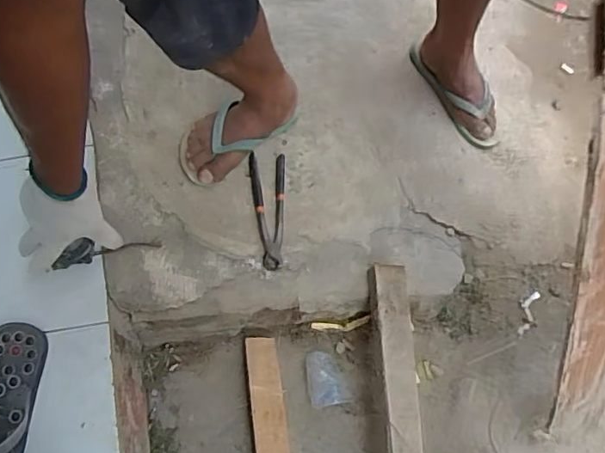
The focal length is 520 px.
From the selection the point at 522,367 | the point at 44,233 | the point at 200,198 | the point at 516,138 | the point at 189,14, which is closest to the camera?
the point at 189,14

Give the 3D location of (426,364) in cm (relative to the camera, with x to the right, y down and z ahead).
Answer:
(22.9, 26.4, 100.7)

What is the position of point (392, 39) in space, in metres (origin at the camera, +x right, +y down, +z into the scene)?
(0.187, -0.408, 1.241)

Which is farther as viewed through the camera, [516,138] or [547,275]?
[516,138]

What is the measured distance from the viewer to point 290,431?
904mm

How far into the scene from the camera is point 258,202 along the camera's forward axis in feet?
3.046

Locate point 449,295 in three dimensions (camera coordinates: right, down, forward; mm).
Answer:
(273, 136, 1032)

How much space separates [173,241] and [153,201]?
0.079 m

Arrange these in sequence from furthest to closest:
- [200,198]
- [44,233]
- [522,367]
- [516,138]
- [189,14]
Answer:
[516,138], [522,367], [200,198], [44,233], [189,14]

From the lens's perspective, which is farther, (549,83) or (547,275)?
(549,83)

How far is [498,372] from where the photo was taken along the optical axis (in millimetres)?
1027

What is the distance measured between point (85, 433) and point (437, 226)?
29.59 inches

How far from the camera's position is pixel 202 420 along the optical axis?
891 mm

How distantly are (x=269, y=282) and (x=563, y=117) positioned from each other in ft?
2.736

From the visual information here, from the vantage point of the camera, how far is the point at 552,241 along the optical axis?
1.159 m

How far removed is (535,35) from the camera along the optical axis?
141.4 cm

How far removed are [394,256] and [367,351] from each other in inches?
7.33

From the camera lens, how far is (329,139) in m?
1.072

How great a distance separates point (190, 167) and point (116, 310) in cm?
28.2

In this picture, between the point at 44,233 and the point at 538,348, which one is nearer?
the point at 44,233

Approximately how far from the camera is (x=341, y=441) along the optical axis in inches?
36.11

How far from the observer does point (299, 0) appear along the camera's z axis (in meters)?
1.166

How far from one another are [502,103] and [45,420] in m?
1.130
